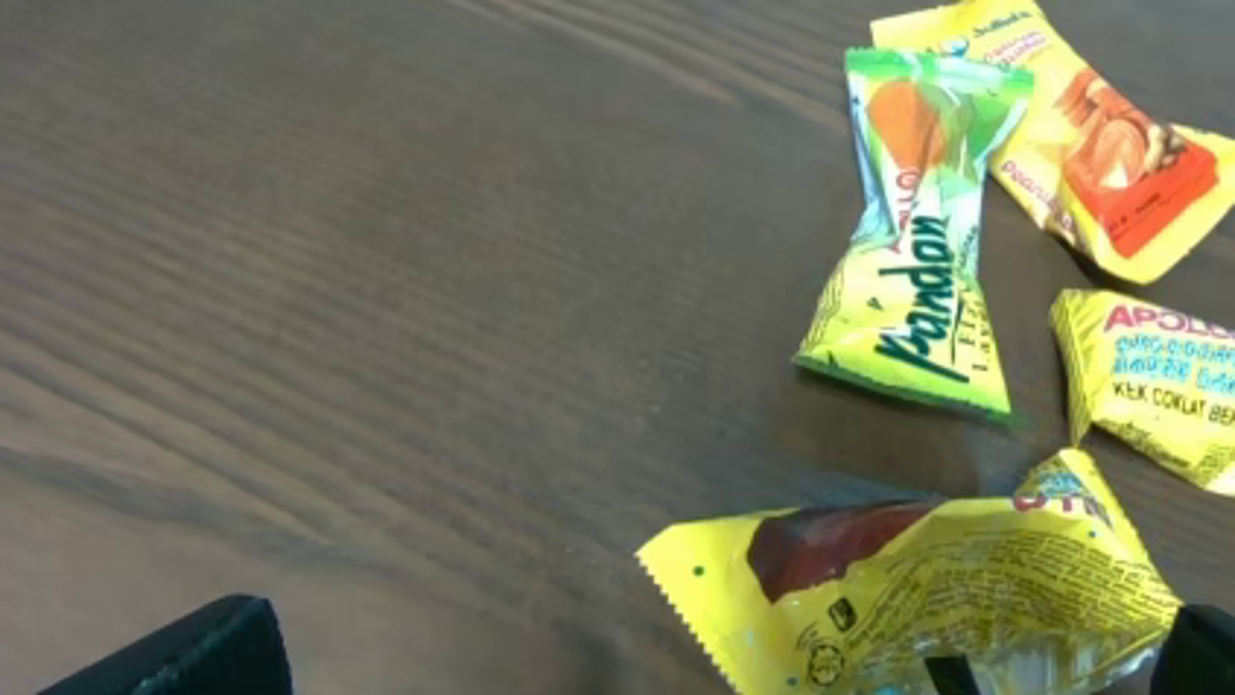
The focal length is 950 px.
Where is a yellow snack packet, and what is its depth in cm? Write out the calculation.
Position in the image: (918, 620)
Opposite edges: (708, 650), (1152, 566)
Apparent size = sqrt((1152 - 708)^2 + (650 - 566)^2) = 452 px
Real size: about 9.2 cm
Distance = focal length * real size / apparent size = 950 * 9.2 / 452 = 19.3 cm
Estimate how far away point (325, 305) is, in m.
0.25
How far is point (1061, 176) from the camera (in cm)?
28.4
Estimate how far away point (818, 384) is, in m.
0.25
